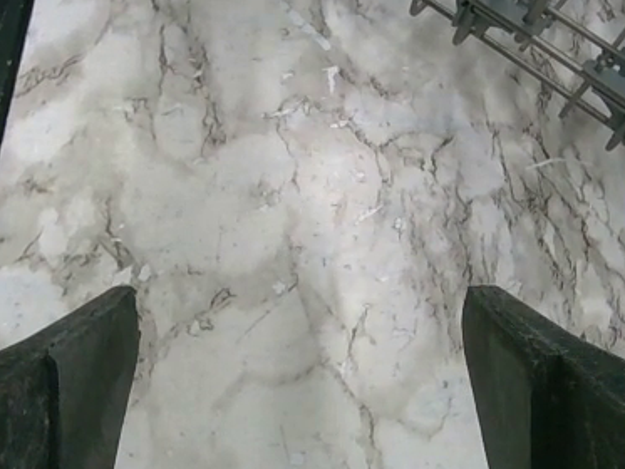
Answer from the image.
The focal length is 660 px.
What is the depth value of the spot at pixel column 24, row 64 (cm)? 37 centimeters
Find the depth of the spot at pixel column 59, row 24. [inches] 15 inches
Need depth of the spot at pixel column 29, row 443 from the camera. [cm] 9 centimeters
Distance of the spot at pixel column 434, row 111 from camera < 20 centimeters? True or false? False
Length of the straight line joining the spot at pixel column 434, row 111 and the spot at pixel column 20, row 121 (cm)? 23 centimeters
